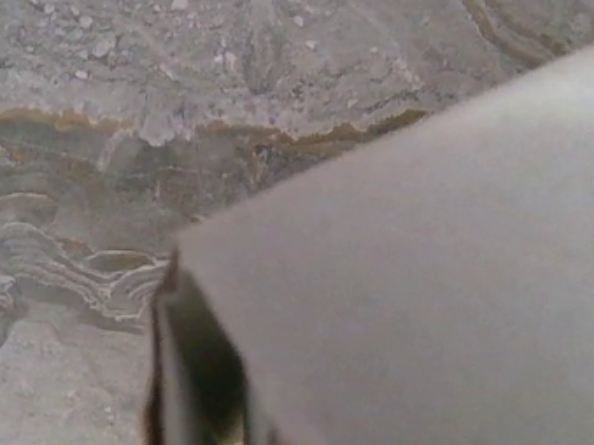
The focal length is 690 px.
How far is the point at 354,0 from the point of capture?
0.616 ft

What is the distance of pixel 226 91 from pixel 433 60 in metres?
0.06

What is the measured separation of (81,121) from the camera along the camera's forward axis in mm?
175

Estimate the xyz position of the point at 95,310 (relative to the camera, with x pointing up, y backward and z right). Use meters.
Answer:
(-0.023, -0.178, -0.054)

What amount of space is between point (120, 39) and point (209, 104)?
2.8 centimetres

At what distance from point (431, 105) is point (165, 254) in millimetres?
84

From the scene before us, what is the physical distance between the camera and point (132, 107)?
0.18m

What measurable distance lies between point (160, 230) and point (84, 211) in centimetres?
2.0

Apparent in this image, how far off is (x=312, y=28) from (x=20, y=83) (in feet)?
0.26

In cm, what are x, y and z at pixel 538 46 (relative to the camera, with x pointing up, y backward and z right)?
(4.9, -20.0, 6.7)

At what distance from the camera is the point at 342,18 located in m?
0.19

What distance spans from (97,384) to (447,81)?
126 millimetres

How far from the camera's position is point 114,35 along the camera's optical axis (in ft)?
0.57

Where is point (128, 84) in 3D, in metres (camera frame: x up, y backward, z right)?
(0.036, -0.177, -0.044)

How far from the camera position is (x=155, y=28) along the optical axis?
17.7cm

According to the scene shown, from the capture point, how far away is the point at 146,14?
17.7 cm

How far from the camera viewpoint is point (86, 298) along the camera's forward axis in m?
0.18

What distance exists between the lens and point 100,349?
17.9 centimetres
